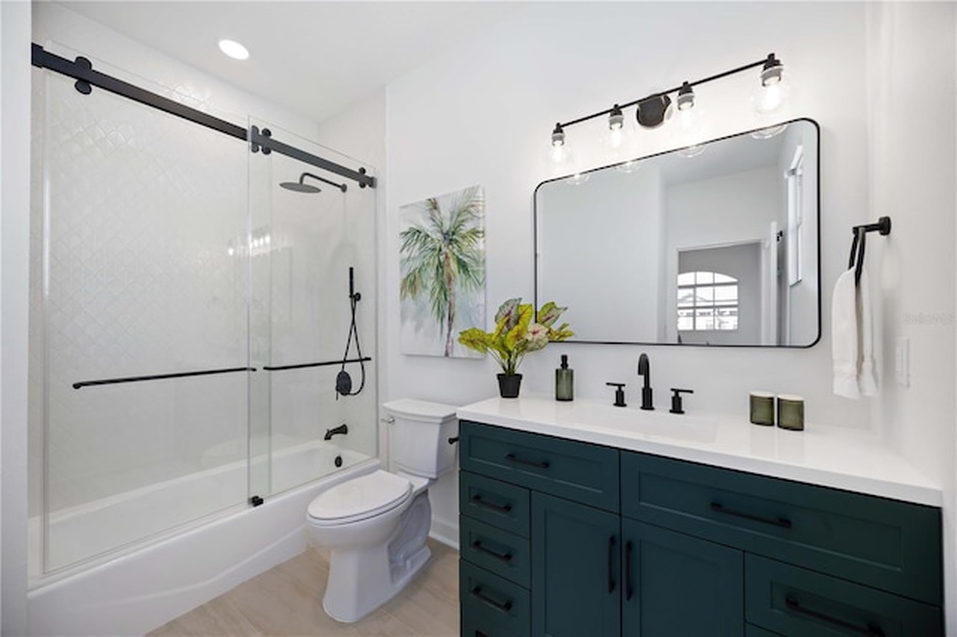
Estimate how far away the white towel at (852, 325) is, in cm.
109.5
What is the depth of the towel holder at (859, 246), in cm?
110.1
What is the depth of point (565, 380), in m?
1.74
